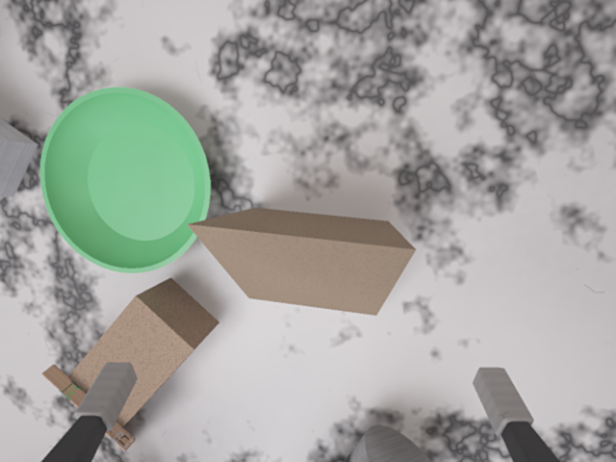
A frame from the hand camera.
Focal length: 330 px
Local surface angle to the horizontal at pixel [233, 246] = 56°
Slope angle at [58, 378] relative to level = 51°
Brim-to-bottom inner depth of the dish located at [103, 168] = 1.9cm
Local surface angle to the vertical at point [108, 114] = 45°
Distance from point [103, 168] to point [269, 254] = 17.1cm
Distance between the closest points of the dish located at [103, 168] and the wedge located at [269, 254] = 2.5cm
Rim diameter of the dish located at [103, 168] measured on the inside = 11.8cm
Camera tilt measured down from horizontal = 79°
